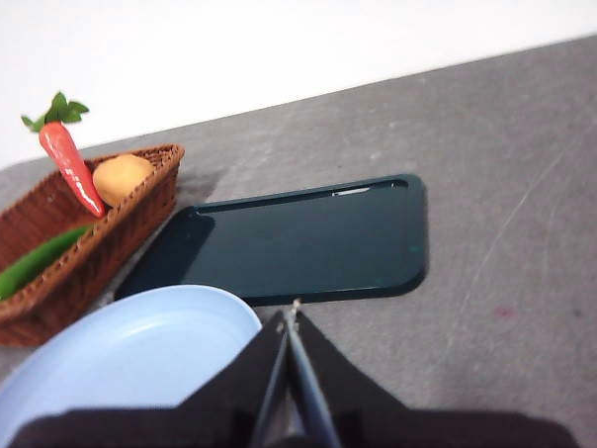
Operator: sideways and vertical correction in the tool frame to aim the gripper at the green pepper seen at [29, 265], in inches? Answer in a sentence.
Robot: Move the gripper 9.5 inches to the left and 4.2 inches down.
